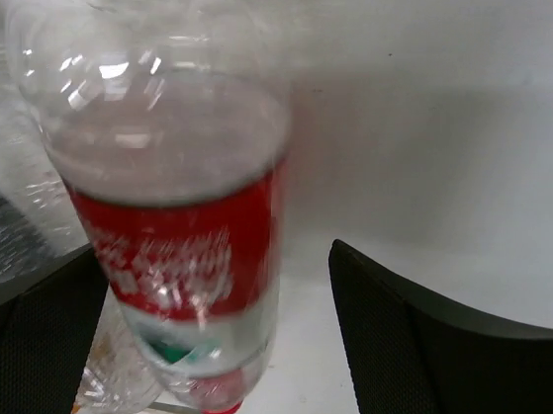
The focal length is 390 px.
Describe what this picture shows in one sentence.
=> A close-up, blurry view of a clear plastic bottle with a red label over a pale surface, with black gripper fingers at the edges and other shiny clear plastic on the left.
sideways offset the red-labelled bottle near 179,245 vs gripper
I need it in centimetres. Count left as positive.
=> 0.7
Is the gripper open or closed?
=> It is open.
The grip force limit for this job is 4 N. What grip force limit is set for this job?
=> The grip force limit is 4 N.
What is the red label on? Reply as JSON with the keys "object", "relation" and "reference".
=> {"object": "red label", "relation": "on", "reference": "clear plastic bottle"}
